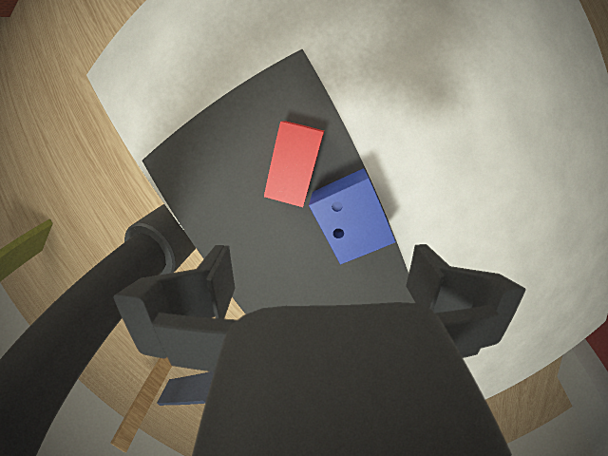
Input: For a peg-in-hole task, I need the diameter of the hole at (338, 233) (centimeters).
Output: 1.1
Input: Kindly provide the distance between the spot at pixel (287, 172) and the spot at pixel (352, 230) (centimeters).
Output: 8.2
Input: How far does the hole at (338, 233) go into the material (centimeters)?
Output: 1.4
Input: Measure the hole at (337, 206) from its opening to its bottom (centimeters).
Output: 0.4
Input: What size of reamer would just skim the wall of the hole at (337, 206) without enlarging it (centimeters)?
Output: 1.0
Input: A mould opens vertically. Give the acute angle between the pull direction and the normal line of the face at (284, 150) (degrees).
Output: 0
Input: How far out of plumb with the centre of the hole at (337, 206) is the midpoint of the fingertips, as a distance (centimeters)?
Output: 1.9
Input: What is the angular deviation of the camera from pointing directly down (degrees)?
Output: 25
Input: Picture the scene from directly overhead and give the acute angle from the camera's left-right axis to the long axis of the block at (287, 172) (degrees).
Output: 76
